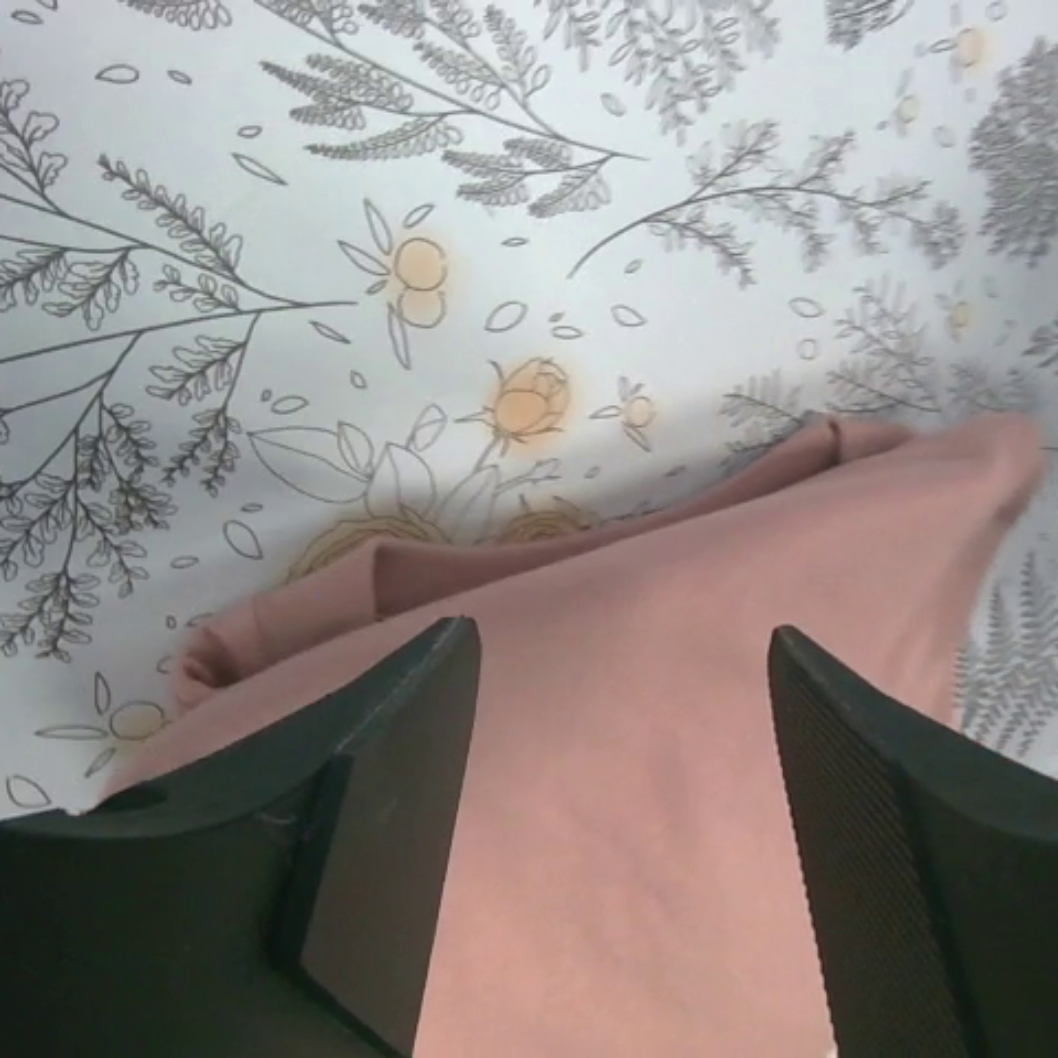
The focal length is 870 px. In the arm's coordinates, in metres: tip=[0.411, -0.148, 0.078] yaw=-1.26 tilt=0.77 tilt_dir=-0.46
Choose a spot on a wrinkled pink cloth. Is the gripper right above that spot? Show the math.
Wrinkled pink cloth: at (624, 913)
Spot straight below the gripper: (480, 546)
Gap right in the image ≈ 0.025 m
Gap up in the image ≈ -0.100 m
Image right, in the arm's axes = (cos(yaw), sin(yaw)) = (cos(-1.26), sin(-1.26)) = (0.306, -0.952)
Image up, in the arm's axes = (-sin(yaw), cos(yaw)) = (0.952, 0.306)
Move = gap right * image right + gap up * image up = 0.025 * (0.306, -0.952) + (-0.100) * (0.952, 0.306) = (-0.088, -0.054) m
Target = tip + move = (0.411, -0.148) + (-0.088, -0.054) = (0.323, -0.202) m
Length of the move = sqrt((-0.088)^2 + (-0.054)^2) = 0.103 m
Lined up (within 0.02 m)? 0.103 >= 0.02, so no
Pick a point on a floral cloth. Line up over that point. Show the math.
Floral cloth: at (311, 276)
Spot straight below the gripper: (480, 546)
Gap right in the image ≈ -0.028 m
Gap up in the image ≈ 0.058 m
Image right, in the arm's axes = (cos(yaw), sin(yaw)) = (cos(-1.26), sin(-1.26)) = (0.306, -0.952)
Image up, in the arm's axes = (-sin(yaw), cos(yaw)) = (0.952, 0.306)
Move = gap right * image right + gap up * image up = -0.028 * (0.306, -0.952) + 0.058 * (0.952, 0.306) = (0.047, 0.044) m
Target = tip + move = (0.411, -0.148) + (0.047, 0.044) = (0.458, -0.104) m
Length of the move = sqrt(0.047^2 + 0.044^2) = 0.064 m
Lined up already (within 0.02 m)? 0.064 >= 0.02, so no
